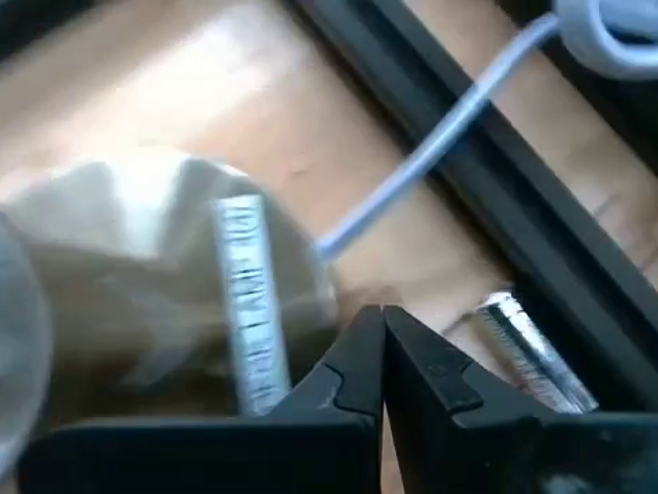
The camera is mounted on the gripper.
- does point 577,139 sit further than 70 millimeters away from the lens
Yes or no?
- Yes
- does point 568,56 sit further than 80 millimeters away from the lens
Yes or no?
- Yes
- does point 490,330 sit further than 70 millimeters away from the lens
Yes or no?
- Yes
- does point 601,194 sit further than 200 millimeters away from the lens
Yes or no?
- No
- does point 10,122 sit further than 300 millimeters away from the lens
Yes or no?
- No
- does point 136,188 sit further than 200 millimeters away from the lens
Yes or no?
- No
